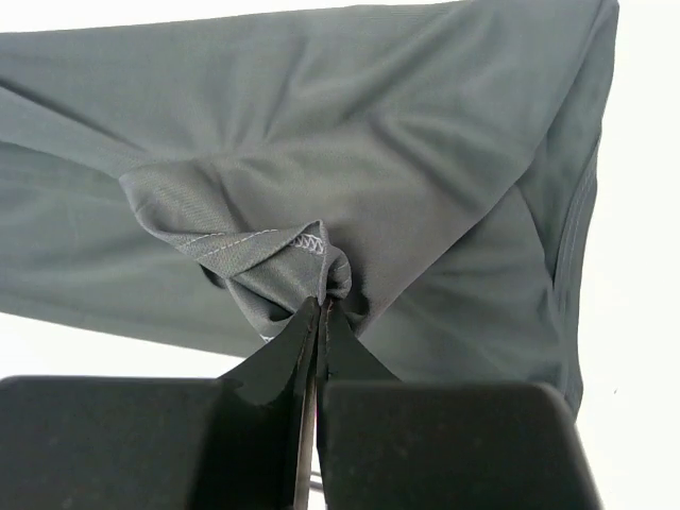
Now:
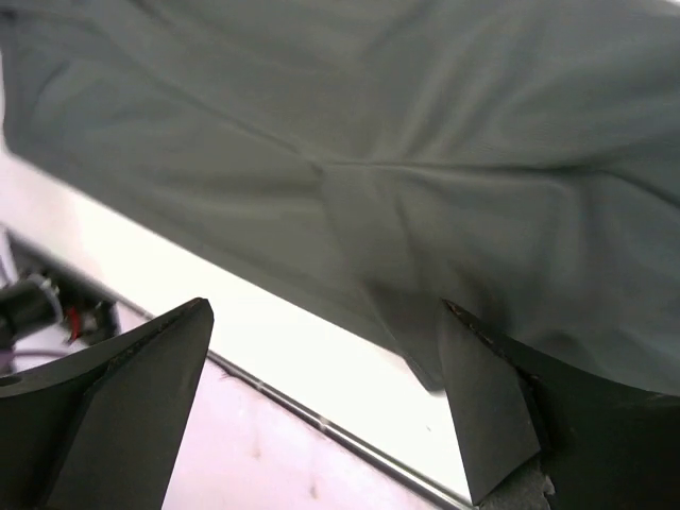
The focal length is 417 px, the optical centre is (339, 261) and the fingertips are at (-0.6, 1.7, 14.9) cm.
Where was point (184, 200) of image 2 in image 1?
[57, 278]
